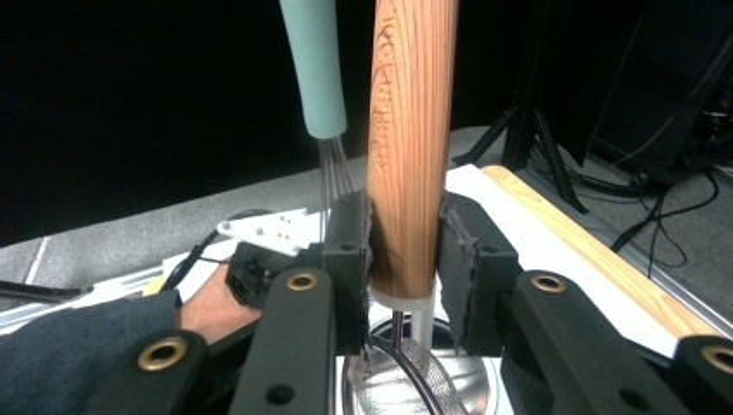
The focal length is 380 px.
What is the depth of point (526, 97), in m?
1.414
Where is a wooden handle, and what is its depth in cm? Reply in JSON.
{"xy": [415, 21], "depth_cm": 8.6}
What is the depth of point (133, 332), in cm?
36.0
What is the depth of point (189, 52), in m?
1.049
